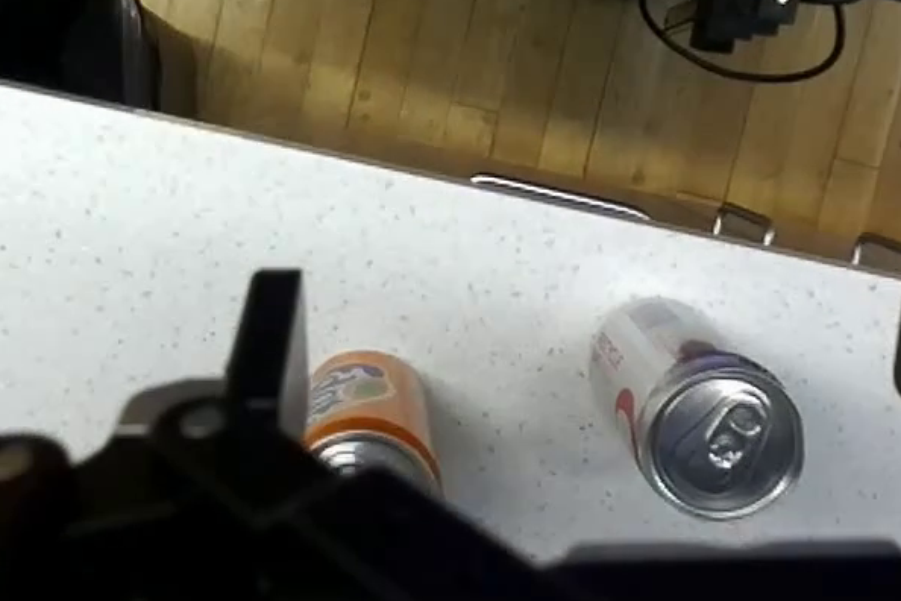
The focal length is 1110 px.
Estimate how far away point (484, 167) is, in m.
1.30
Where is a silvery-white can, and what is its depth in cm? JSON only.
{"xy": [698, 405], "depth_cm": 34.2}
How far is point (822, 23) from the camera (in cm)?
127.6
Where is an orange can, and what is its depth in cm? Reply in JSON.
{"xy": [367, 425], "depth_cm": 38.4}
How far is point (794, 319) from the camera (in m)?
0.47
